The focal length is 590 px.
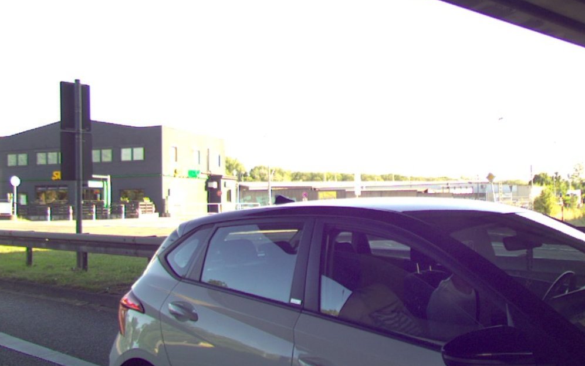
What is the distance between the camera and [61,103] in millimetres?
11446

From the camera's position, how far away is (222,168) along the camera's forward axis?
58.1 metres

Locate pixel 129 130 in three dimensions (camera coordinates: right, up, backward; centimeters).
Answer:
(-1344, 422, -5033)

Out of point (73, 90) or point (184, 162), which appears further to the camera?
point (184, 162)

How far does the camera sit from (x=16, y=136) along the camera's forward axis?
180 feet

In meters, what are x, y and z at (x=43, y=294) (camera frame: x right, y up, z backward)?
(-3.81, -1.68, -9.44)

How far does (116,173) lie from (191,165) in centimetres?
629

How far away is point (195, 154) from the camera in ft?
178

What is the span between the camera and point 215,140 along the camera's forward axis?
56997 mm

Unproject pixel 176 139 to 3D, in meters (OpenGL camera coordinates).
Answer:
(-9.71, 3.58, -50.95)

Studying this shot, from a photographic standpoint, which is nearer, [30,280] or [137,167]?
[30,280]

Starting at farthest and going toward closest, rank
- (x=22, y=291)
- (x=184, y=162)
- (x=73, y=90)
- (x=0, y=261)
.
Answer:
1. (x=184, y=162)
2. (x=0, y=261)
3. (x=73, y=90)
4. (x=22, y=291)

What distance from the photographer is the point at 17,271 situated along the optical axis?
1138 cm

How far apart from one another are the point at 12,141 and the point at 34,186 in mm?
4699

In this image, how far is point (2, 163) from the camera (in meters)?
55.6

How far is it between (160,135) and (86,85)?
38.1m

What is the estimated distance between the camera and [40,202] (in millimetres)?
60410

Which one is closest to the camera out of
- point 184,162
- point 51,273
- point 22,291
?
point 22,291

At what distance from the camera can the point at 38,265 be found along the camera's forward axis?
1246cm

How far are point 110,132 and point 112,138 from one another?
19.4 inches

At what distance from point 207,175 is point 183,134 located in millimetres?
5121

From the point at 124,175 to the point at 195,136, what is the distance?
715 cm

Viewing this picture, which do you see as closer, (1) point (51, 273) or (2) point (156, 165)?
(1) point (51, 273)
